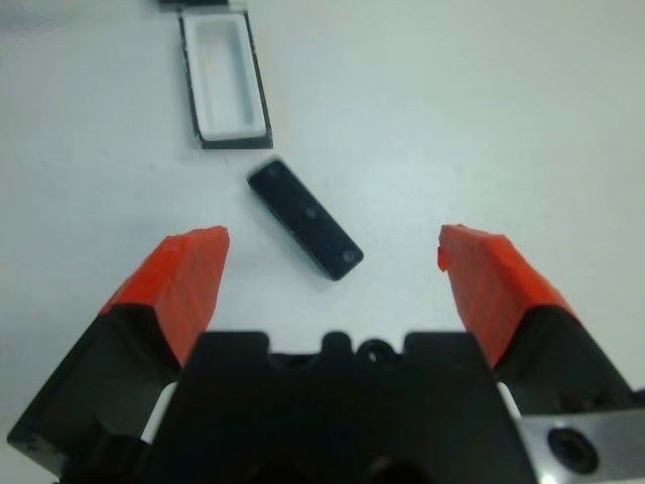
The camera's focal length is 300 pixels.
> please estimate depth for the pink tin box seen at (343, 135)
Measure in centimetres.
I don't see the pink tin box anywhere in the frame.
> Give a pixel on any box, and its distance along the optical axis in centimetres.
(222, 78), 19.9 cm
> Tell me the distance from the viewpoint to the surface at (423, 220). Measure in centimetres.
That's 22.0 cm.
